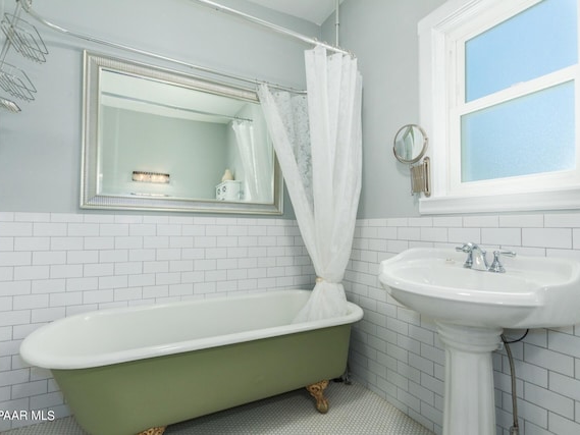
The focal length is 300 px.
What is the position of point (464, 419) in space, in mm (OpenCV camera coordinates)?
(671, 779, 1183)

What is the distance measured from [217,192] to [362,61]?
140 cm

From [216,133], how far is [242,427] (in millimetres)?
1876

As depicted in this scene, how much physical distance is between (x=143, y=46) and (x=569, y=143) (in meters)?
2.37

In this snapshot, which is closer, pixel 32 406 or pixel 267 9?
pixel 32 406

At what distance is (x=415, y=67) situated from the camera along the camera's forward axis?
179 cm

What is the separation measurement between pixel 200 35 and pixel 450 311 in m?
2.28

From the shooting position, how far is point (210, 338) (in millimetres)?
1406

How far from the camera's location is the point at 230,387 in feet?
4.90

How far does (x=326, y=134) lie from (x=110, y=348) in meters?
1.81

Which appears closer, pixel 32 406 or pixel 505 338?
pixel 505 338

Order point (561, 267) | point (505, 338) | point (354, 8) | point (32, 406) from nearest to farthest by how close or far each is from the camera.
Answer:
1. point (561, 267)
2. point (505, 338)
3. point (32, 406)
4. point (354, 8)

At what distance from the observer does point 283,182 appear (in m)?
2.46

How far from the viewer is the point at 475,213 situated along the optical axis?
1.48 metres

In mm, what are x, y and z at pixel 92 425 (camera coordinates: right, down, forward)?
(-844, 886, 1264)

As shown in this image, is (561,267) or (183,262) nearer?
(561,267)

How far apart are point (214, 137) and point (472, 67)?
165 cm

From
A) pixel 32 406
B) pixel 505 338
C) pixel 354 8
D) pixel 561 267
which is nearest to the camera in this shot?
pixel 561 267

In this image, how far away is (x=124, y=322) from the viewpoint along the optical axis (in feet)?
5.84

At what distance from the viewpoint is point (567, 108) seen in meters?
1.29

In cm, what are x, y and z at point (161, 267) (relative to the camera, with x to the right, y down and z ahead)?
(-86, 33, 198)

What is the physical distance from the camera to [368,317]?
2.10 metres

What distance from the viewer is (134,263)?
1.91 meters
